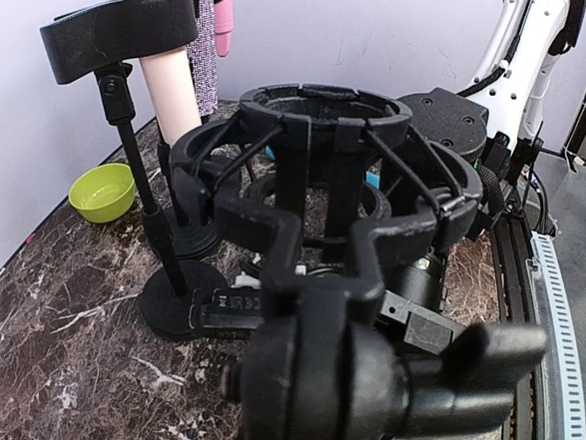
d(the spot at 320,6, the spot at 62,439) (inches): 33.9
the spot at 11,107 z distance from camera (inches): 15.2
camera-to-spot at 65,73 distance (inches): 6.3
the spot at 502,400 depth estimate (inches): 2.3
depth to the spot at 320,29 (inches): 27.1
the spot at 85,418 depth estimate (inches): 10.7
real distance the spot at 85,418 to the spot at 320,29 (inches): 32.0
3D dist the spot at 502,400 to the spot at 65,73 (inches): 9.6
